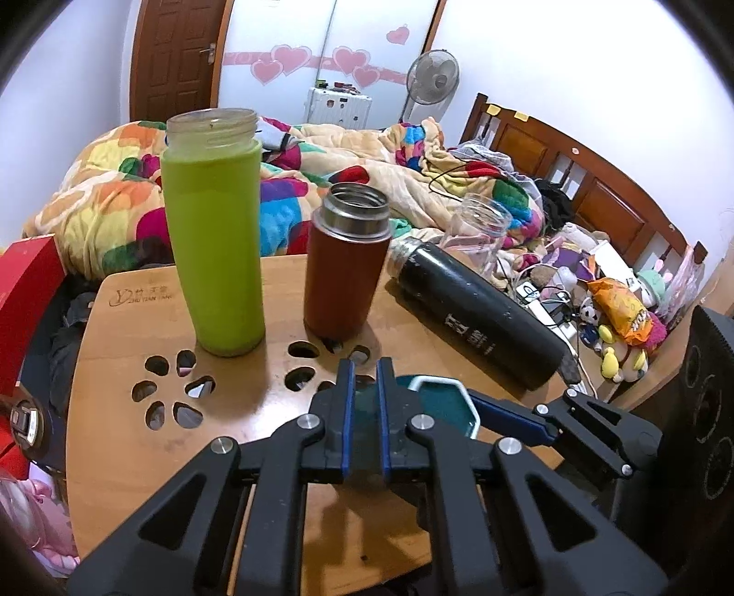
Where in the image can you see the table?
(114, 366)

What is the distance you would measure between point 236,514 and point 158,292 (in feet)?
0.90

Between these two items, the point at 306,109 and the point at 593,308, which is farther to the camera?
the point at 306,109

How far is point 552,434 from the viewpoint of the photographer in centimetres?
10.8

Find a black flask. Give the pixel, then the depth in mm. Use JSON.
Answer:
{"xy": [477, 316], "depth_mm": 257}

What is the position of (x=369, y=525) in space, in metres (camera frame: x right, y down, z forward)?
(0.001, 0.156, 0.143)

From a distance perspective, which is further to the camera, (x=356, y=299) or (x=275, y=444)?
(x=356, y=299)

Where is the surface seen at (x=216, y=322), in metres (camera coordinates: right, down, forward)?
(-0.112, 0.020, 0.186)

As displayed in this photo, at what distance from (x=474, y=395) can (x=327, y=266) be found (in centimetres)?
12.9

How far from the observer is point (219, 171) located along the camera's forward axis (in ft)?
0.39

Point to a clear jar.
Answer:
(479, 229)

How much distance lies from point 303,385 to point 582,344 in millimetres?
819

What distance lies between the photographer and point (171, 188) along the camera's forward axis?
0.377 ft

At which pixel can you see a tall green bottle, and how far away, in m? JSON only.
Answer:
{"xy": [213, 234], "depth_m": 0.140}

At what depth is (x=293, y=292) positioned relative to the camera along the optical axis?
289 mm

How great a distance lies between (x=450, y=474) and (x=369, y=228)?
0.504ft

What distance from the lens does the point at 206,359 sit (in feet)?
0.68

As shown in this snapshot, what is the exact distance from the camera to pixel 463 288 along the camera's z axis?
0.873 ft

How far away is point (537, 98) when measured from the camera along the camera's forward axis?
100.6 centimetres

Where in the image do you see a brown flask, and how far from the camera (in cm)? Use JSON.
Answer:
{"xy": [347, 261], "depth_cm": 19.2}

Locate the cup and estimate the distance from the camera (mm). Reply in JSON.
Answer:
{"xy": [443, 404], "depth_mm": 124}

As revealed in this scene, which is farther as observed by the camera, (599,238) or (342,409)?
(599,238)

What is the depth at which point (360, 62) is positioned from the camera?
1.59m
